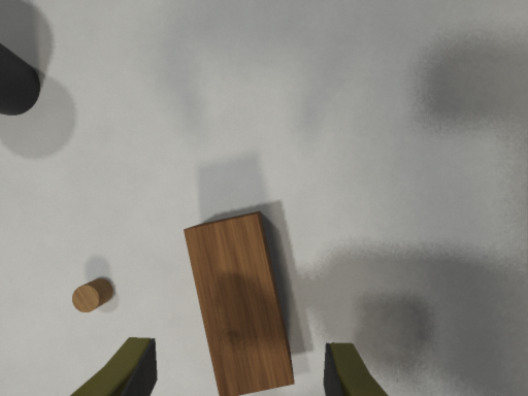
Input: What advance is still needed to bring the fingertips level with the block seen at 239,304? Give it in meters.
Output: Still 0.079 meters.
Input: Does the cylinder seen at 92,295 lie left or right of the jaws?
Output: Left for the cylinder seen at 92,295.
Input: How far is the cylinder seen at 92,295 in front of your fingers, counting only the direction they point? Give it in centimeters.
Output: About 10.8 centimeters along the axis.
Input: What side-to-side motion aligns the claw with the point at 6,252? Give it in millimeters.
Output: Something like 202 millimeters to the left.
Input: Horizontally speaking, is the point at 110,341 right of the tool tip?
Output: No.
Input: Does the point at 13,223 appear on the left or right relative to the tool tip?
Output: I'd say left.
